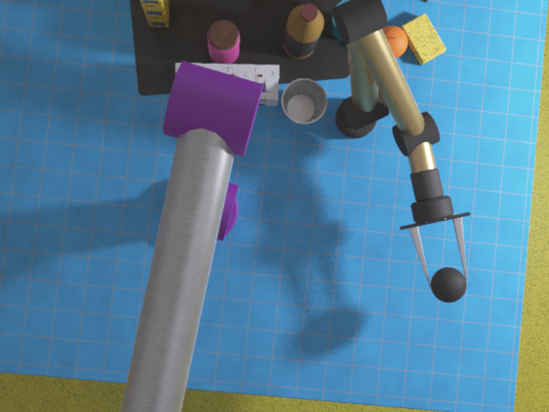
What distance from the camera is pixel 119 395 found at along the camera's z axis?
2262 millimetres

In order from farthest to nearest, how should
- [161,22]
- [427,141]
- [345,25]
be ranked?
[161,22] > [427,141] > [345,25]

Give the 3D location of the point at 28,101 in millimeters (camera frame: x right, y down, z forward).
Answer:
(-490, -207, 1585)

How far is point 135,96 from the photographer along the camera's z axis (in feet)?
5.238

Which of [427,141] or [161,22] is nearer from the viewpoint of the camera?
[427,141]

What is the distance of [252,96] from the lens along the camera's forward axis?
40.65 inches

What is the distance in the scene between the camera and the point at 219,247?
1.590 meters

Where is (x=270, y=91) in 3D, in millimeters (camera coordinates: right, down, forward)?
(-7, -224, 1541)

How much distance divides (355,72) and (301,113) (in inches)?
10.68

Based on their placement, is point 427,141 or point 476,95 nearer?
point 427,141

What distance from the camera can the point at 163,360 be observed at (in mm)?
1035

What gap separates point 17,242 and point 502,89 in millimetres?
1033

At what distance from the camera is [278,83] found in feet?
5.060

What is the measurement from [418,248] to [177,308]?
1.948 feet

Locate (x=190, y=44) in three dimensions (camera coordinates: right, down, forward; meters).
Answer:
(-0.170, -0.328, 1.607)

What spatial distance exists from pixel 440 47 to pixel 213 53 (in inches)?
18.27

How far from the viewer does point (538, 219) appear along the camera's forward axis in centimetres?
235.4

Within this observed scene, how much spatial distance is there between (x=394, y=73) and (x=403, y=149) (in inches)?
7.36

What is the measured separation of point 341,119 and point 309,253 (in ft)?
0.906

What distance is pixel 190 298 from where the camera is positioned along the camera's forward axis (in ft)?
3.421

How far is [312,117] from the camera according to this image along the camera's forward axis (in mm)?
1597

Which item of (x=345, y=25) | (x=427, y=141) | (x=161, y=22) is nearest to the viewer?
(x=345, y=25)
